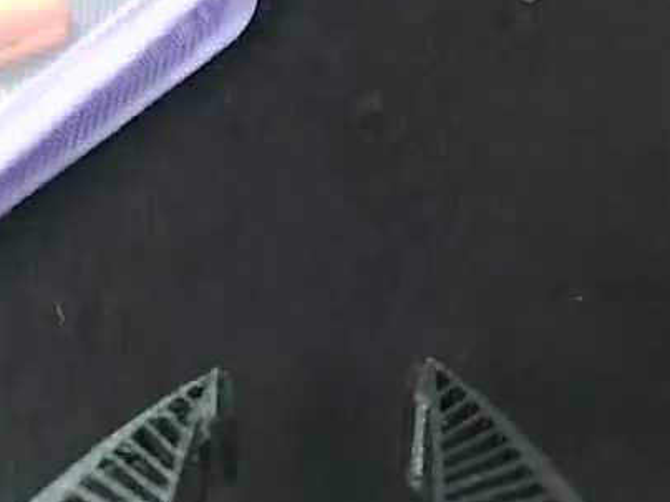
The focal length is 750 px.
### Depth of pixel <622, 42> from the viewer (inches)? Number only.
7.9

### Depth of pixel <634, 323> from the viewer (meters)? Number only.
0.178

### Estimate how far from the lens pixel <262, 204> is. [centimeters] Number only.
17.0

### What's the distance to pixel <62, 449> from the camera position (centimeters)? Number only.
14.7

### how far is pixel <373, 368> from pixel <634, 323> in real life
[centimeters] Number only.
6.3

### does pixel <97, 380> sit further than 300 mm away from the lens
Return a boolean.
false

